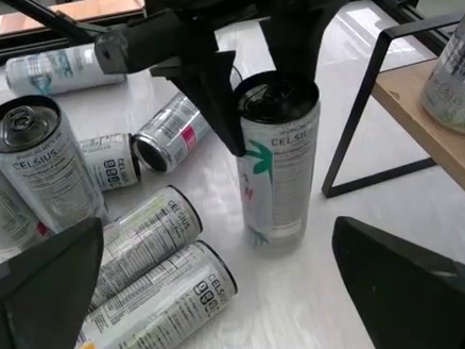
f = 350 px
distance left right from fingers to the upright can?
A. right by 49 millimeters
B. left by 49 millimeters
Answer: A. right by 49 millimeters
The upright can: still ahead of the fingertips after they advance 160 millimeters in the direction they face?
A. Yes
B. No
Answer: B. No
